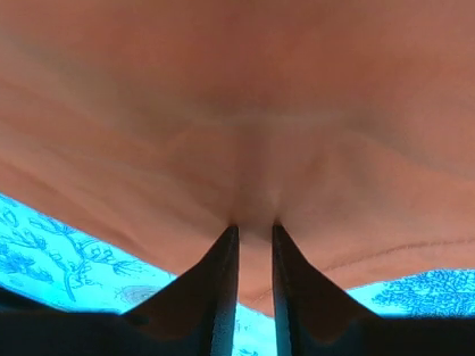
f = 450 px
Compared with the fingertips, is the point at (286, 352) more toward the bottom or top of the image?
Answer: bottom
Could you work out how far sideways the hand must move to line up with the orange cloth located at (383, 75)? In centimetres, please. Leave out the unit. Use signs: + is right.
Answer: 2.7
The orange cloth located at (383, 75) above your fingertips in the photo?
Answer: yes
